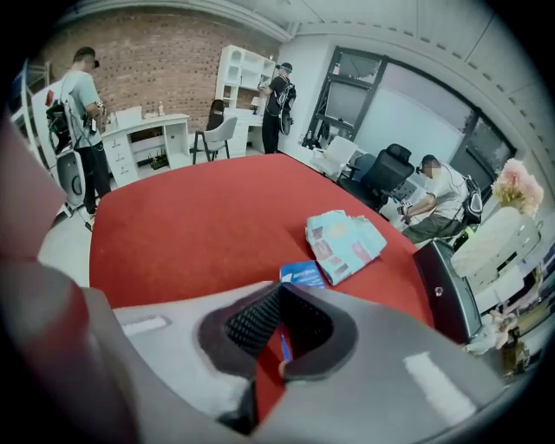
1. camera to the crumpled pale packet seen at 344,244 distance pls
Depth: 204 millimeters.
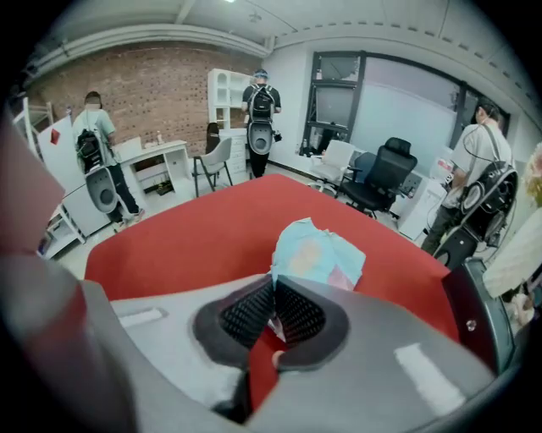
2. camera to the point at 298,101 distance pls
Depth: 1962 millimeters.
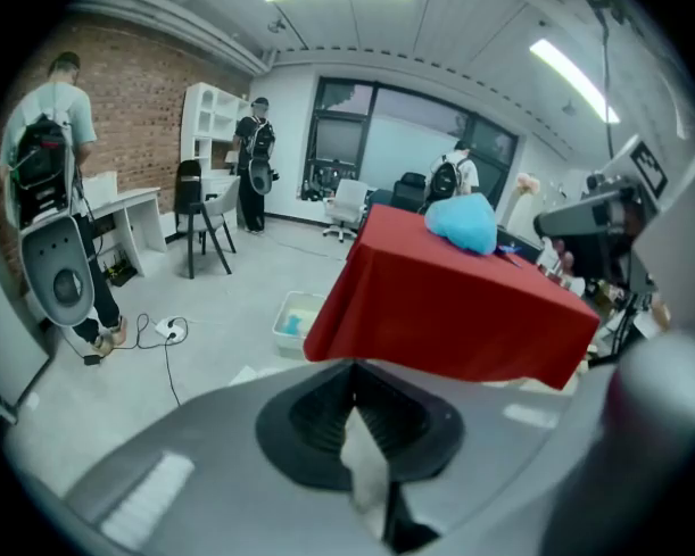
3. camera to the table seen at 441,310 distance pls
Depth: 270 millimeters.
